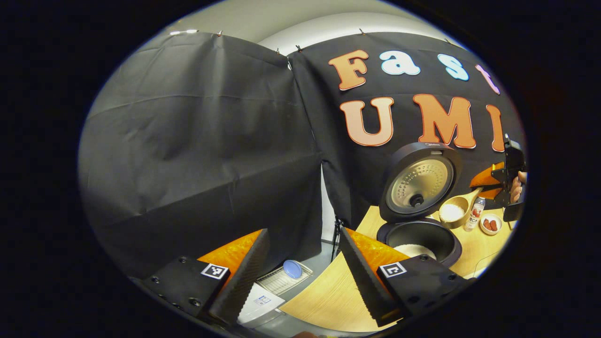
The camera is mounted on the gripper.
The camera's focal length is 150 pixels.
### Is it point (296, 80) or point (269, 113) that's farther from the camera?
point (296, 80)

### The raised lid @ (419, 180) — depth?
30.0 cm

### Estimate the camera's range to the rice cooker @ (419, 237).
32.3 cm

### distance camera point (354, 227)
114.2 cm

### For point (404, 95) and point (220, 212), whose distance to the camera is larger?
point (404, 95)

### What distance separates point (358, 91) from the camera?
76.3 cm

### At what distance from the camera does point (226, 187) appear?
49.8 cm

